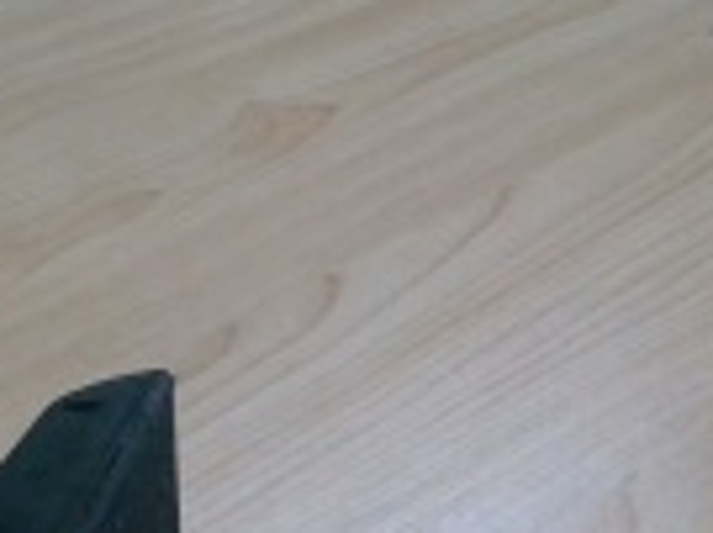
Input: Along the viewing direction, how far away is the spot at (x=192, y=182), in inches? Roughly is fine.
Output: 13 in
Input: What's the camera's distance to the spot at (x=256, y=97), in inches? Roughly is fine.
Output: 15 in
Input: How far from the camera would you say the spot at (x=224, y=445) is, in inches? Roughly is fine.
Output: 11 in
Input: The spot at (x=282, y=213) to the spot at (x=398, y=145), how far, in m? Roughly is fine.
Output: 0.05 m
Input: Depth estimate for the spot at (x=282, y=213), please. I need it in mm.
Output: 333 mm
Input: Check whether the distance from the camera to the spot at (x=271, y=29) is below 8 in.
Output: No
